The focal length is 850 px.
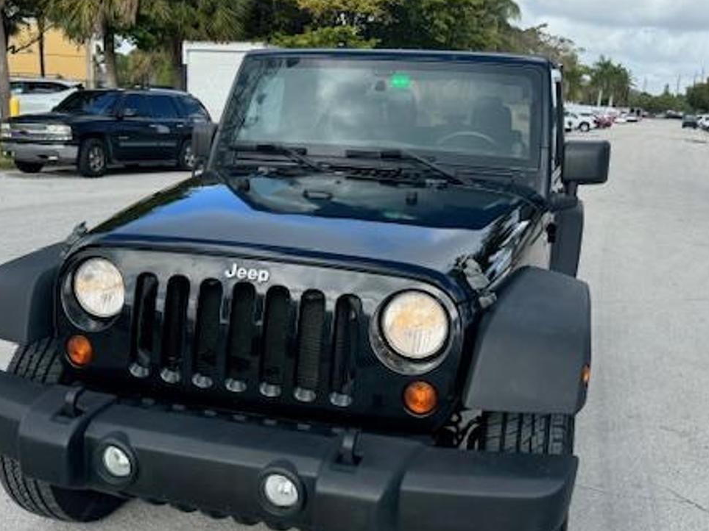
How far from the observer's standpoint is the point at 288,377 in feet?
7.83

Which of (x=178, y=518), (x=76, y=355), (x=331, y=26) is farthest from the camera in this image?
(x=331, y=26)

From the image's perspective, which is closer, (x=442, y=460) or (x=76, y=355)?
(x=442, y=460)

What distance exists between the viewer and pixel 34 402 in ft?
7.98

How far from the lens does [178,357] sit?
2500mm

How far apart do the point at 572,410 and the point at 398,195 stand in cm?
113

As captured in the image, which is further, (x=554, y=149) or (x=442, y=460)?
(x=554, y=149)

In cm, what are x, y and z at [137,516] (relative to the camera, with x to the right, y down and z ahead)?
(-84, 97, 327)

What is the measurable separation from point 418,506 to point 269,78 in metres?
2.38

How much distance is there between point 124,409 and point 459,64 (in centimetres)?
217

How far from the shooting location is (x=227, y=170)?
358cm

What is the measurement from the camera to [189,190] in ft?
10.7

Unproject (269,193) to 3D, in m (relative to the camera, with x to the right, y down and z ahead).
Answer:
(-0.31, -0.26, 3.07)

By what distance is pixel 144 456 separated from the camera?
2.27 m

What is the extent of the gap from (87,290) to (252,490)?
85 cm

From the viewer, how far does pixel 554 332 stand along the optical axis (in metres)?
2.32

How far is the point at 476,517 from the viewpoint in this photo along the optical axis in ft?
6.96

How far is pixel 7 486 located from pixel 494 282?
1827 mm

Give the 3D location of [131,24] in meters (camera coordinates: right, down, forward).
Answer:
(-5.73, -6.20, 21.83)

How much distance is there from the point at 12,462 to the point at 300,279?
1291mm

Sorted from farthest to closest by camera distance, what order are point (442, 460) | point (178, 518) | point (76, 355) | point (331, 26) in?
point (331, 26)
point (178, 518)
point (76, 355)
point (442, 460)

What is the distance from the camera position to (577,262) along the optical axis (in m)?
4.78

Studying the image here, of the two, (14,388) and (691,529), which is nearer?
(14,388)
